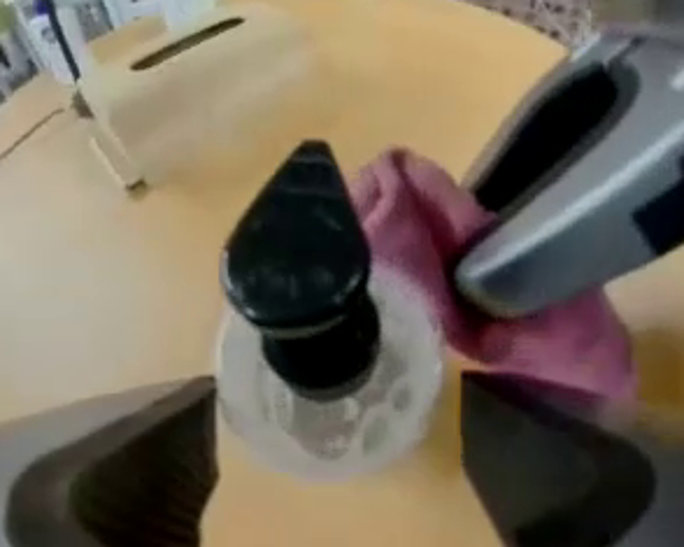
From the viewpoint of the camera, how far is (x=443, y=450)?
0.667 ft

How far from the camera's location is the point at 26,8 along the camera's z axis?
40.04 inches

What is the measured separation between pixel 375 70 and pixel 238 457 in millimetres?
414

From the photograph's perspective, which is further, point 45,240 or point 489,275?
point 45,240

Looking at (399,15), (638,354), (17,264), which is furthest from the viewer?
(399,15)

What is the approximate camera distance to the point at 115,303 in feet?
0.82

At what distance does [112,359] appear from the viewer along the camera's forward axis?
23.2 centimetres

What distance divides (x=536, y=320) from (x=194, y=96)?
1.029 ft

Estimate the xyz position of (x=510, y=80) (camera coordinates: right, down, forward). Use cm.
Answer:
(21.1, -22.9, 36.4)

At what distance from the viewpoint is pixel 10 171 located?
1.099 ft

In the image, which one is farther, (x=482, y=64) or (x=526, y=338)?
(x=482, y=64)

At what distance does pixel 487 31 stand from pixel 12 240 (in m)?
0.68

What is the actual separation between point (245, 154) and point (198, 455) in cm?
29.2

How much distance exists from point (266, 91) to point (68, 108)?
0.33 meters

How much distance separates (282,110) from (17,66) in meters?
3.17

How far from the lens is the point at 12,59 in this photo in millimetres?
1735

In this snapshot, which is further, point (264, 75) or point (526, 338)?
point (264, 75)

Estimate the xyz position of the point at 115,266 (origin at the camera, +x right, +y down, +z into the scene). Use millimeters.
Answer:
(-192, 0, 266)

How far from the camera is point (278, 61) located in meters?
0.31

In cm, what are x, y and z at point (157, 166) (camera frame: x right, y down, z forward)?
(-17.3, -9.5, 28.9)

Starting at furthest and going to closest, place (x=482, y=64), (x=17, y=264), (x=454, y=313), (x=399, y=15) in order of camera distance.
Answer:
(x=399, y=15), (x=482, y=64), (x=17, y=264), (x=454, y=313)

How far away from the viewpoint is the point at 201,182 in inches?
11.97

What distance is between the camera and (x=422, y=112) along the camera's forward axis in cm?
33.8
